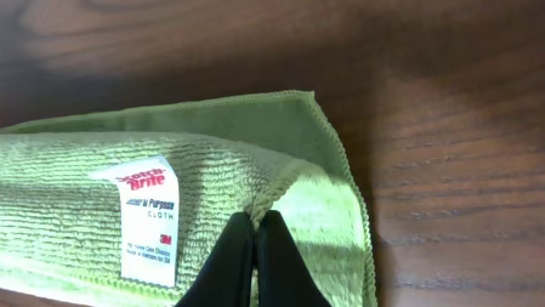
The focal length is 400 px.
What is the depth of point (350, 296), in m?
0.160
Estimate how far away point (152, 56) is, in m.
0.256
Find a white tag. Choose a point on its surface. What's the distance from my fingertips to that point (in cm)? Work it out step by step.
Where the fingertips would meet: pixel (251, 241), depth ≈ 9.5 cm
White tag: pixel (143, 178), depth ≈ 16.0 cm
Ahead = object depth - fingertip depth = 16.0 - 9.5 = 6.5 cm
Right of the fingertips ≈ -4.4 cm
Down from the fingertips ≈ -0.1 cm
Straight-line distance = √(ahead² + right² + down²) = √(6.5² + (-4.4)² + (-0.1)²) = 7.8 cm
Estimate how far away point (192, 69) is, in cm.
23.7
